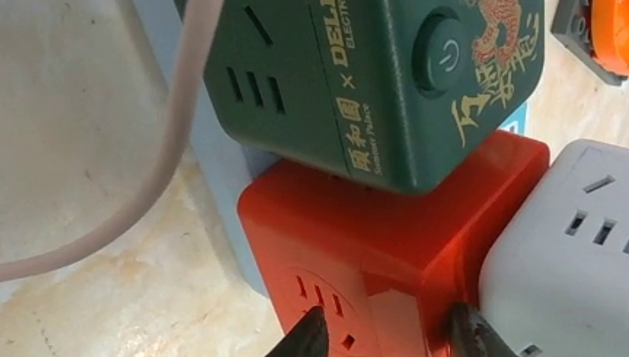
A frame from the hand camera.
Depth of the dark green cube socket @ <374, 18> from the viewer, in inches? around 4.0in
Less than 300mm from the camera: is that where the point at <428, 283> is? yes
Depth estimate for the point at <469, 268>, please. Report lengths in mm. around 137mm
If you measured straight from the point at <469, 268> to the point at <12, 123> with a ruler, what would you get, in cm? around 10.6cm
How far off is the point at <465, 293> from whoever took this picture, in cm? around 13.8cm
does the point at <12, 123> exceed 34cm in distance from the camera no
